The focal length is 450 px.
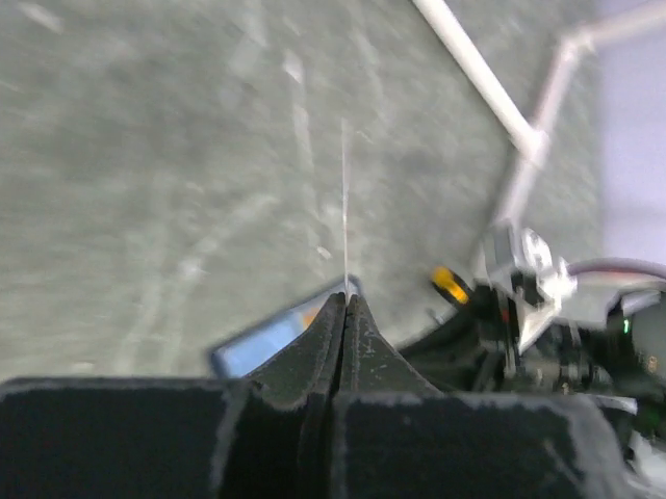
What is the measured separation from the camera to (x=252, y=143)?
1.239 feet

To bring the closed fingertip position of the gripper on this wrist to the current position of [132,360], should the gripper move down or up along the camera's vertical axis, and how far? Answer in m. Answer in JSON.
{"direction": "down", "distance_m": 0.061}

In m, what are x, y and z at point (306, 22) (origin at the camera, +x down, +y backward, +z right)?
(-0.202, -0.402, -0.023)

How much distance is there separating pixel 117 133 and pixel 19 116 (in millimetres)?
54

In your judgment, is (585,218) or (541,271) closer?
(541,271)

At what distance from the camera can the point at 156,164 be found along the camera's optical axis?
0.34 metres

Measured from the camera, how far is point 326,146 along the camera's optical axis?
1.372ft

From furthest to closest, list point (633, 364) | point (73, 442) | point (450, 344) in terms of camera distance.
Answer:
point (450, 344)
point (633, 364)
point (73, 442)

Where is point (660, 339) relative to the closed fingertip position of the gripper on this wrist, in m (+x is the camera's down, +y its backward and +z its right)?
(0.037, -0.110, 0.196)

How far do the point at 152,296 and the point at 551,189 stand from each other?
1.866ft

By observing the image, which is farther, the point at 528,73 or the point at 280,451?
the point at 528,73

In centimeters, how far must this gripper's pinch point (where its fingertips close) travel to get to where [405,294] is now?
34.3

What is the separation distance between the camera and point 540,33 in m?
0.62

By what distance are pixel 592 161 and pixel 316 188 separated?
560mm

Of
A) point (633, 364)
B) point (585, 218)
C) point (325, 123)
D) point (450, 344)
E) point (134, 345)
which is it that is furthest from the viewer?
point (585, 218)

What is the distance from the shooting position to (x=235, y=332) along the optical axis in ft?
1.23

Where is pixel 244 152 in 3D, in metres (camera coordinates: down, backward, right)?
(-0.079, -0.374, -0.072)

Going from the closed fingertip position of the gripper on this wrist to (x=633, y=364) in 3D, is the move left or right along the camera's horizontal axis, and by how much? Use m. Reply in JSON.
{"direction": "right", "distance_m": 0.181}

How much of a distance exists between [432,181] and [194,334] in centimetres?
30.0

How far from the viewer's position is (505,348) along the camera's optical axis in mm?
305

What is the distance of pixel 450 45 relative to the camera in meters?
0.49

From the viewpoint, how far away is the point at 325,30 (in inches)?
16.26

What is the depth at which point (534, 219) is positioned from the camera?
628mm

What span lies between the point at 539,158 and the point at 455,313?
323 mm

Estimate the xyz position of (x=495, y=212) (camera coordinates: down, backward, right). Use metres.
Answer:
(-0.048, -0.570, 0.213)

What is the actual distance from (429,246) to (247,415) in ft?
1.57

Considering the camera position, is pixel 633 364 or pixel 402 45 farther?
pixel 402 45
